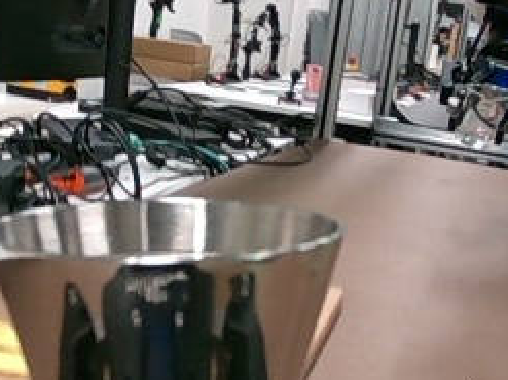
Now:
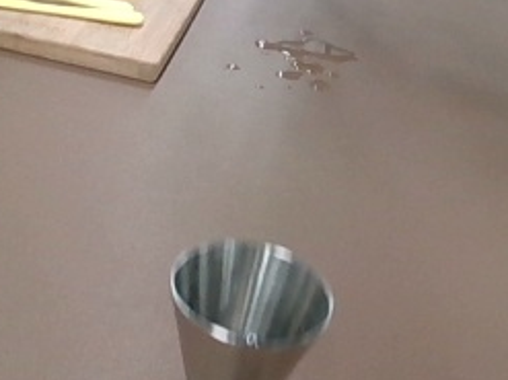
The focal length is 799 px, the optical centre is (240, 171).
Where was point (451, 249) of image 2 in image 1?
out of view
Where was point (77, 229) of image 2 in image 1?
out of view
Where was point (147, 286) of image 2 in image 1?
out of view
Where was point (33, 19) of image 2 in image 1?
out of view
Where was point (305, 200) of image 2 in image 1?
out of view
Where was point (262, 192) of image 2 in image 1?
out of view
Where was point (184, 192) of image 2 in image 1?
out of view
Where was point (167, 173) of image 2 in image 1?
out of view
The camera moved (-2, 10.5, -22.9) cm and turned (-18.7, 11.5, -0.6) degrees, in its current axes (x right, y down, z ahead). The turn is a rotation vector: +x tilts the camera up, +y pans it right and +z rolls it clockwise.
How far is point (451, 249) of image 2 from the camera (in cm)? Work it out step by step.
Match in image 1: out of view, so can't triangulate
Depth ≈ 50.5 cm
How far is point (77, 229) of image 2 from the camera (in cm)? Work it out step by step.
Match in image 1: out of view, so can't triangulate
Depth ≈ 44.0 cm
